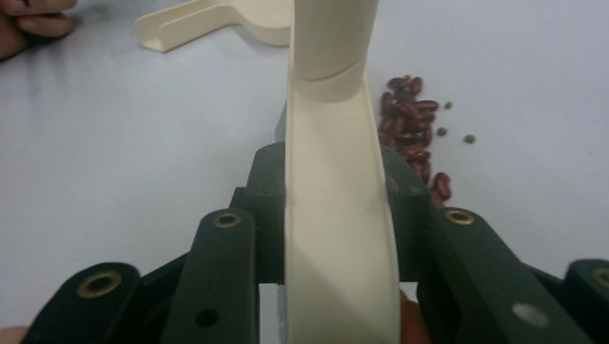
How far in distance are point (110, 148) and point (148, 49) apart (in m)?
0.117

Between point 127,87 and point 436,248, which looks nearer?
point 436,248

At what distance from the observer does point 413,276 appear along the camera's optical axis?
0.267 ft

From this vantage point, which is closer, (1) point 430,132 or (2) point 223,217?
(2) point 223,217

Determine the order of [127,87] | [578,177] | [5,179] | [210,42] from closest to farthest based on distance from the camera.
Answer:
[578,177] < [5,179] < [127,87] < [210,42]

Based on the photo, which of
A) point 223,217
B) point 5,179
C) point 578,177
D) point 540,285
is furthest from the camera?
point 5,179

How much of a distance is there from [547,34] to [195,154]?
26.7cm

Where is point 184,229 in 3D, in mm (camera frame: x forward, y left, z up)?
(175, 66, -32)

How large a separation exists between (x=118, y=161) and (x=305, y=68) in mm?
167

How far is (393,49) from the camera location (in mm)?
247

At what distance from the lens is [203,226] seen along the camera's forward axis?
0.071 m

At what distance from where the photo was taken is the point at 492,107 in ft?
0.664

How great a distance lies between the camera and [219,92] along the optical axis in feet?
0.789

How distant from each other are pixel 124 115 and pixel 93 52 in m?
0.109

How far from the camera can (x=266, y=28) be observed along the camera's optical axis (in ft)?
0.829

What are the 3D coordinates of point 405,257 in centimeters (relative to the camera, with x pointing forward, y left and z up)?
(8.1, -2.5, -2.2)

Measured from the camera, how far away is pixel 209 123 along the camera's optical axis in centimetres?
22.2

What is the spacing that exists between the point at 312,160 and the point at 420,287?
4.2 centimetres

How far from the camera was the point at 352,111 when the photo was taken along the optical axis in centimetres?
10.0

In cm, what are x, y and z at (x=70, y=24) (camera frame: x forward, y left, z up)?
(31.6, 23.4, 14.7)

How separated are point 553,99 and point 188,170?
9.13 inches

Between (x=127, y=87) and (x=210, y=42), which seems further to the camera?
(x=210, y=42)

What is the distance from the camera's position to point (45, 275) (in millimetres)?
168
